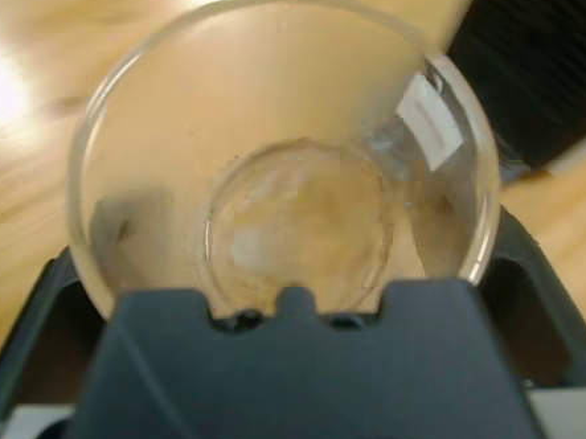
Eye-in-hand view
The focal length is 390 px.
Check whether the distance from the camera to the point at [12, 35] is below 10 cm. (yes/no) No
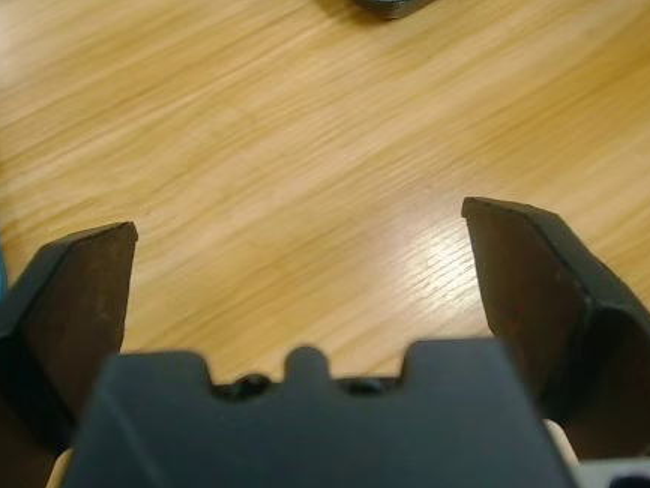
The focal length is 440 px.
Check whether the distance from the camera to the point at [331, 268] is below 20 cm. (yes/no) No
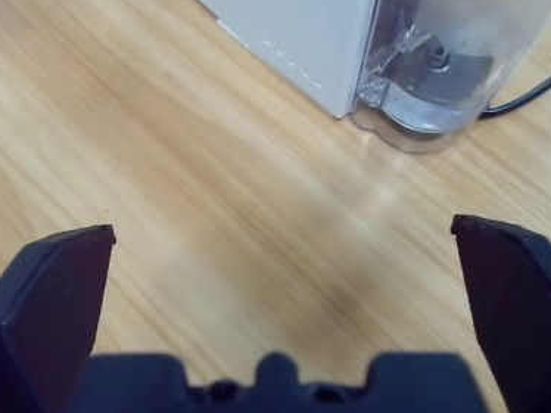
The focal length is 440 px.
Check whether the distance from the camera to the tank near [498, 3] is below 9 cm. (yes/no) No
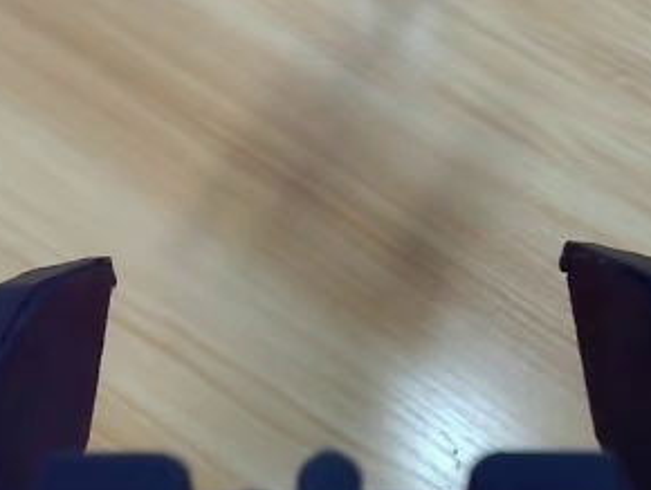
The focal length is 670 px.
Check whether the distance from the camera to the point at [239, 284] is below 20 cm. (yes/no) No
